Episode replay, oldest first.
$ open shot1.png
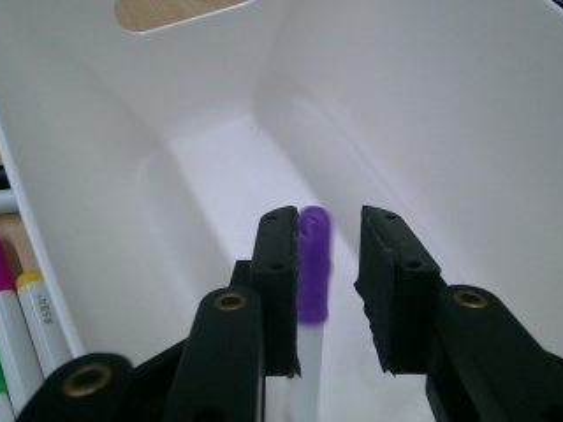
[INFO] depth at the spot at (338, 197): 259 millimetres
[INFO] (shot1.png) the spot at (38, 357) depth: 200 millimetres
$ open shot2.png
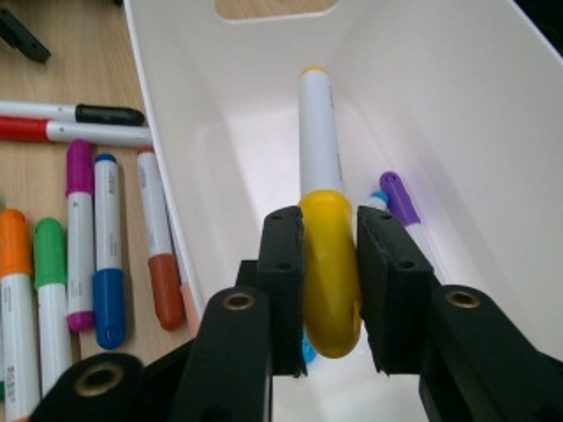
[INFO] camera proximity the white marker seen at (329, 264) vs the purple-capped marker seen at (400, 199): The white marker
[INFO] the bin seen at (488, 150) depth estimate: 222 millimetres
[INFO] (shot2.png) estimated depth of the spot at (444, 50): 233 millimetres
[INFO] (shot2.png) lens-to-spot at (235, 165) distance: 293 millimetres
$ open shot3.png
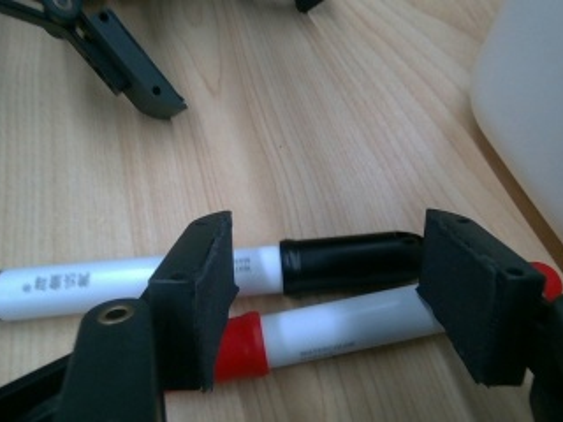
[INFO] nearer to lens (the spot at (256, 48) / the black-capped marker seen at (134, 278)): The black-capped marker seen at (134, 278)
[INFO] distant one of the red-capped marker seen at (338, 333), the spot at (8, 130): The spot at (8, 130)
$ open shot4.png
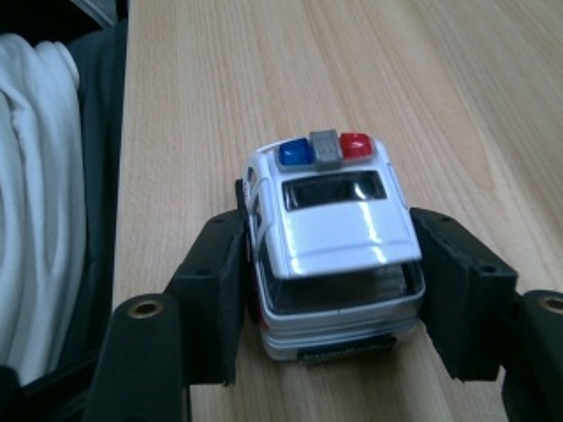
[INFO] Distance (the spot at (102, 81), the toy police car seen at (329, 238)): 226 millimetres
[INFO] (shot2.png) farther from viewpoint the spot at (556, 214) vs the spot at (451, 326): The spot at (556, 214)
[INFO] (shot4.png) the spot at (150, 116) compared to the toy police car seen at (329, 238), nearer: The toy police car seen at (329, 238)
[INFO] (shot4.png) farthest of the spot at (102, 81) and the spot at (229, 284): The spot at (102, 81)
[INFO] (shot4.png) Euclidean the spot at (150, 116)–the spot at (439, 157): 107 millimetres
